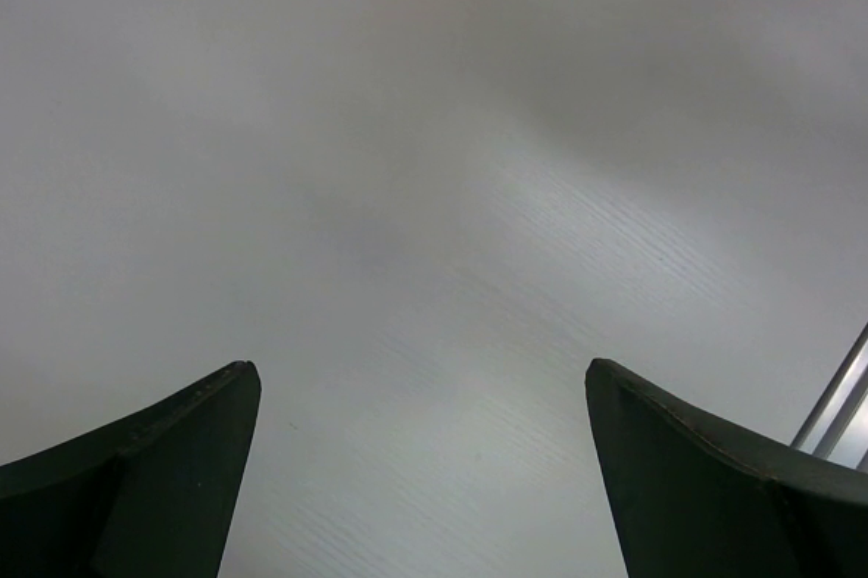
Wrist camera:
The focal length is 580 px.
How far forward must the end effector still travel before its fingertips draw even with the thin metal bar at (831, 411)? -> 10.8 centimeters
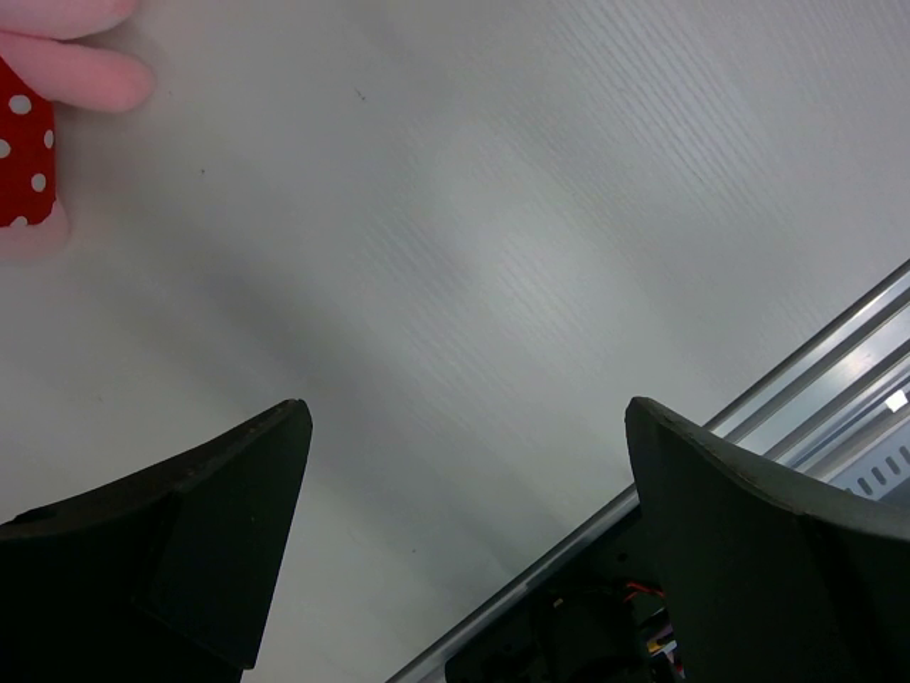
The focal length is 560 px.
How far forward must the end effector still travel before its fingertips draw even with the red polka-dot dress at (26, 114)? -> 12.5 centimeters
